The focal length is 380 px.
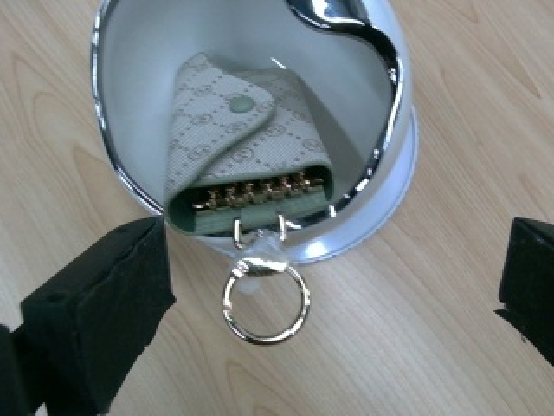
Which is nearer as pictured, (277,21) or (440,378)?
(277,21)

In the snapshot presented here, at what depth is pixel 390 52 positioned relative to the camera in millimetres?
127

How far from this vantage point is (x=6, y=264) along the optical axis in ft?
0.70

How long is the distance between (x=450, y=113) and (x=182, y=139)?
189mm

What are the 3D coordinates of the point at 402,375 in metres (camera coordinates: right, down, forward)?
(0.073, 0.097, 0.213)

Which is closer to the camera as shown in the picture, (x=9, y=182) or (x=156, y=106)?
(x=156, y=106)

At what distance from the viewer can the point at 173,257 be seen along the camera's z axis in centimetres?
22.0

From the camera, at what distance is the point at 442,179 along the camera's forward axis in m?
0.24

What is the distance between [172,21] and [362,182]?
0.416 ft

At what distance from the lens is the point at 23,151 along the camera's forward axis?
0.23 m

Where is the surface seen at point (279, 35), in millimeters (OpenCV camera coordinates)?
(2, -89, 194)

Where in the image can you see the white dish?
(386, 174)

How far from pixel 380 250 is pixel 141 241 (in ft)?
0.57

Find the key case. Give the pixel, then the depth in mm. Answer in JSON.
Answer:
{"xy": [239, 148], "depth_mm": 143}

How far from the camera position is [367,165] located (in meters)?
0.13

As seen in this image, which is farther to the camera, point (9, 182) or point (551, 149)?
point (551, 149)

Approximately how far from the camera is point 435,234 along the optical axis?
0.758 ft

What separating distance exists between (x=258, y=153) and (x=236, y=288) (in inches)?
4.08

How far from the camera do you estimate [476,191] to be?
23.8 cm
